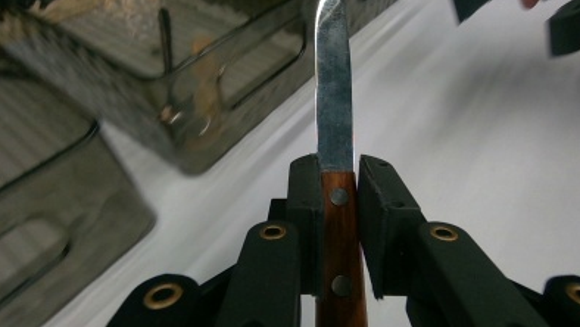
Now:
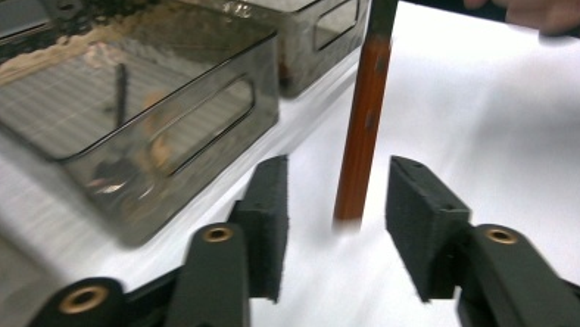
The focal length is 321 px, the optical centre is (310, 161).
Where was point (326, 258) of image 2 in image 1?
hidden
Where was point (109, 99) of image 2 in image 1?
[155, 42]
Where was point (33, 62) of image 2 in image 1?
[75, 4]
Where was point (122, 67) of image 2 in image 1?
[164, 11]
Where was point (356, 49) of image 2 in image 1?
[395, 3]
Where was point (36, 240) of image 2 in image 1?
hidden
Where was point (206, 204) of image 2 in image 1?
[258, 141]
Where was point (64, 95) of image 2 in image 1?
[110, 36]
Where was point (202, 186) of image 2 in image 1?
[253, 125]
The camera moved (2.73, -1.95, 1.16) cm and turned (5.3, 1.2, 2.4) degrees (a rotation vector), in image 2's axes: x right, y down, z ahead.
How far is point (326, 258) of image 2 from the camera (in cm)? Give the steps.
Match in image 1: hidden, so can't triangulate
Depth by eye ≈ 18.7 cm
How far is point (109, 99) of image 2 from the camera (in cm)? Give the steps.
Match in image 1: (155, 42)
Lens distortion: small
Without the rotation = (155, 42) rotated by (-5.3, -1.2, -2.4) degrees = (147, 80)
Parallax in x = 147 - 109 = 38 px
Pixels from centre = 147 - 310 = -163 px
Depth = (focal length * move right - pixels from centre * move ahead) / parallax = (321 * 2.73 - (-163) * 1.16) / 38 = (876.33 - (-189.08)) / 38 = 1065.41 / 38 = 28.0 cm
